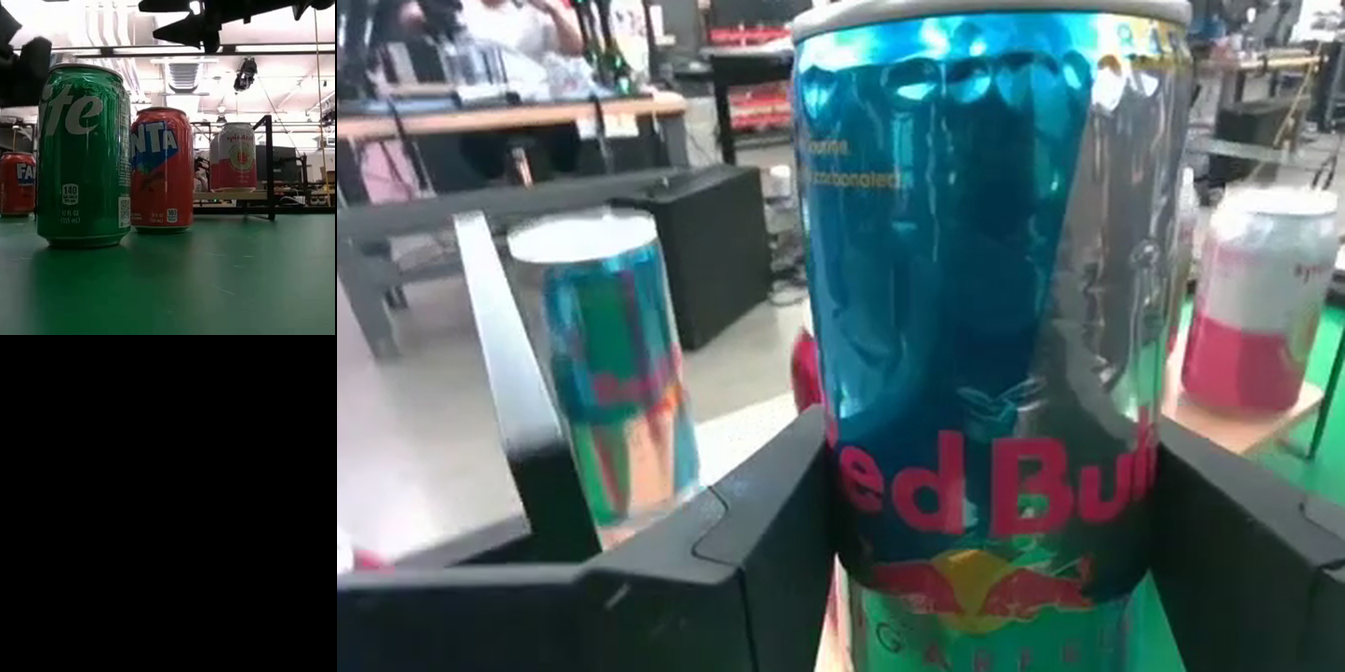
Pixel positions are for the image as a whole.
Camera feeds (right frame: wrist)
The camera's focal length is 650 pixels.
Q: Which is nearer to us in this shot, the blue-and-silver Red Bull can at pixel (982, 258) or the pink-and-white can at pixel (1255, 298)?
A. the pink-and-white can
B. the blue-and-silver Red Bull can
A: B
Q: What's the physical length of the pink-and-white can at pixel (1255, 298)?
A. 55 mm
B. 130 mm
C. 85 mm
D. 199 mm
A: B
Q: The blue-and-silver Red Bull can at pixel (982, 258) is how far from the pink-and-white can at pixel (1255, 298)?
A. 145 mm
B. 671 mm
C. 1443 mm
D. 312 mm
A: D
